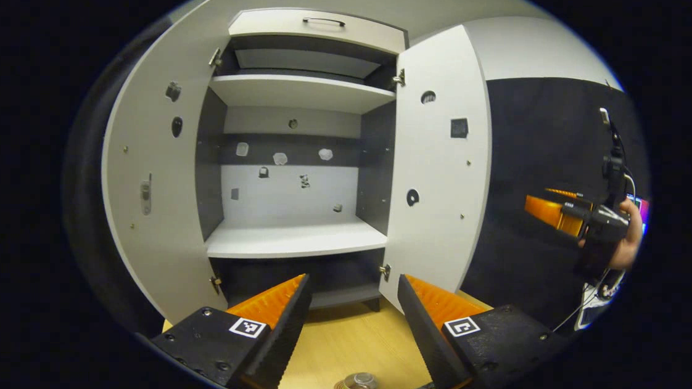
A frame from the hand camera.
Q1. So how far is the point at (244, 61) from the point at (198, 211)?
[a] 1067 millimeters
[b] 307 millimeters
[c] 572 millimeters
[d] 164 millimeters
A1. c

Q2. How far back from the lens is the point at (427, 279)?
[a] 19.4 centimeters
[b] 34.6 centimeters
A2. b

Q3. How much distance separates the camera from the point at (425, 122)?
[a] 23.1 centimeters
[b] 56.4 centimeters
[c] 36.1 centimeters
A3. c

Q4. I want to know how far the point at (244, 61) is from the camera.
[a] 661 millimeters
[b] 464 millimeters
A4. b

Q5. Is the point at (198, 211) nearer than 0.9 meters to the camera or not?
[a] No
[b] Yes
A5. b

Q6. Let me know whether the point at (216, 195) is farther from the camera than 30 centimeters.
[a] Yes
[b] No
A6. a

